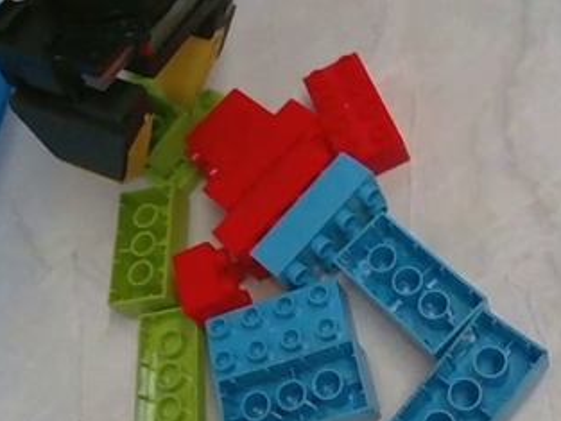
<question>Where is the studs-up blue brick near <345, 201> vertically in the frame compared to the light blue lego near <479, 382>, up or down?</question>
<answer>up</answer>
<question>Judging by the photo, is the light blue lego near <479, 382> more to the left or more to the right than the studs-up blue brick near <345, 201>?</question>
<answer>right</answer>
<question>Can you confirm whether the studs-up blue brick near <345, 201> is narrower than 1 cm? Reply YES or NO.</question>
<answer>NO</answer>
